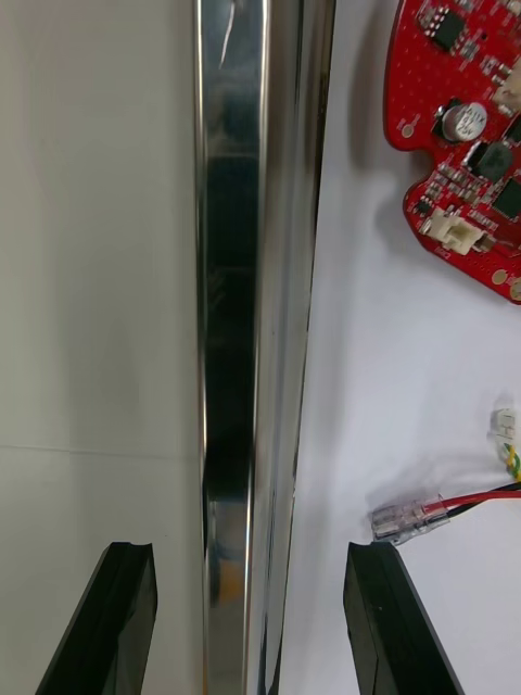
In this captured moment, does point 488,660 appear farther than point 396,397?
Yes

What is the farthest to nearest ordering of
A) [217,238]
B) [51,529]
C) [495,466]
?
[51,529] → [495,466] → [217,238]

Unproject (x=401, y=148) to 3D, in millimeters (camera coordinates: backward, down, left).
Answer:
(-83, -39, -29)

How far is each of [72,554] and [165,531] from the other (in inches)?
1.42

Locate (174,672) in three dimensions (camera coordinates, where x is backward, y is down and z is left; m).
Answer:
(-0.165, 0.127, 0.030)

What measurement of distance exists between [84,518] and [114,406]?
4.5 cm

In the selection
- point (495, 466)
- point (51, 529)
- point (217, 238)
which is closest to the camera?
point (217, 238)

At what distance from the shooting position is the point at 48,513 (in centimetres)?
14.0

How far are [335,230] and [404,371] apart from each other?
4.1 cm

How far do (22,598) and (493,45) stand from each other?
0.691ft

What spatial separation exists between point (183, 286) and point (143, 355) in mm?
23

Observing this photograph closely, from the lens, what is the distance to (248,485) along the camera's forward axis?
3.62 inches

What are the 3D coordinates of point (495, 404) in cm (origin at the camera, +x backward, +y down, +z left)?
(-11.4, 1.5, -6.6)

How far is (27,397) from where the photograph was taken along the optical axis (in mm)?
125

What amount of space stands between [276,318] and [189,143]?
0.05 m

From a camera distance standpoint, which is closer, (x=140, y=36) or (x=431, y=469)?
(x=140, y=36)

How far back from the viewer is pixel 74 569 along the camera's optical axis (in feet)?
0.49

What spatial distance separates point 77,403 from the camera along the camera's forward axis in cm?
12.4

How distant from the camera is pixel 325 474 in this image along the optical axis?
12.5 cm

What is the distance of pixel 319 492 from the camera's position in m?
0.13

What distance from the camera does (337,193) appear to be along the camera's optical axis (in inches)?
3.85

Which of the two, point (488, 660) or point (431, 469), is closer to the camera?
point (431, 469)

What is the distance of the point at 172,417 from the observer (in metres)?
0.12
